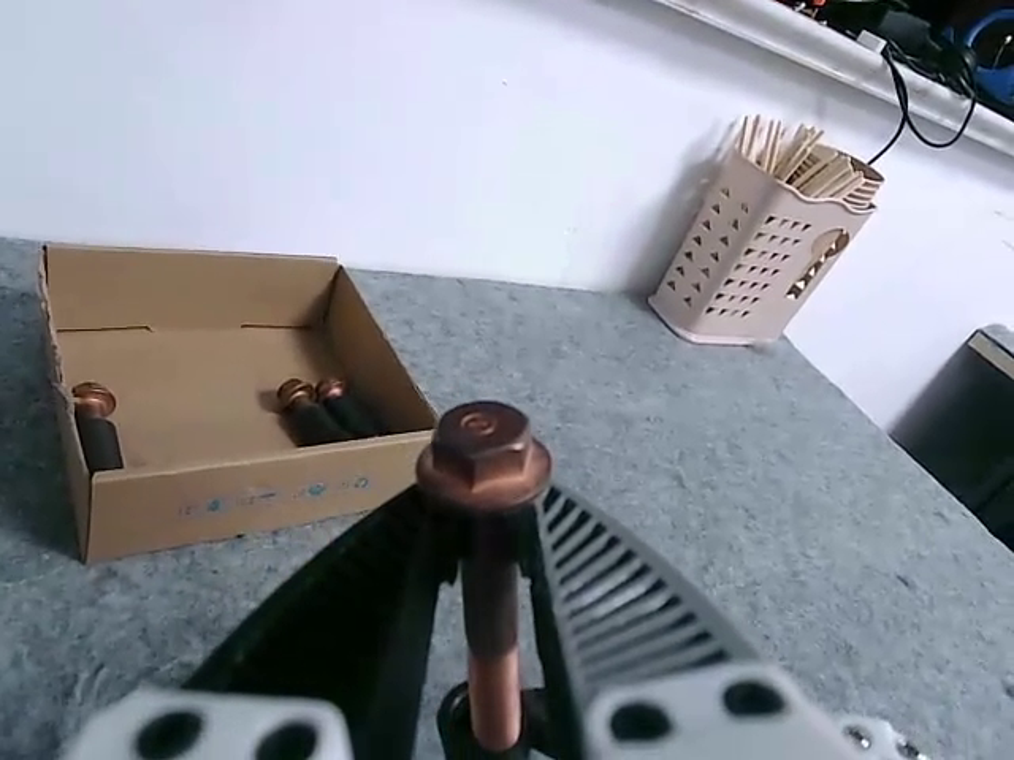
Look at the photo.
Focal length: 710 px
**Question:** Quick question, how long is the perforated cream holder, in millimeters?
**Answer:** 193 millimeters.

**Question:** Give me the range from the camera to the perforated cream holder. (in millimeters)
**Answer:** 584 millimeters.

